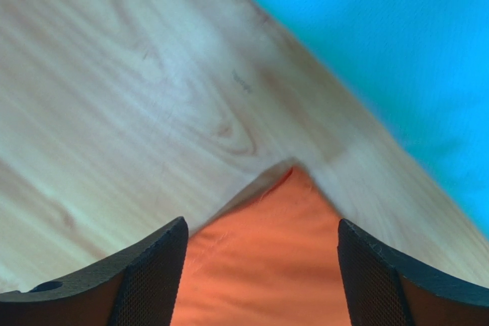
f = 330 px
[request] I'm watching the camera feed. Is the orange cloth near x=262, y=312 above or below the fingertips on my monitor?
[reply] below
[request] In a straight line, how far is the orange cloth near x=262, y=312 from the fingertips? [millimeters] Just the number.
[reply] 108
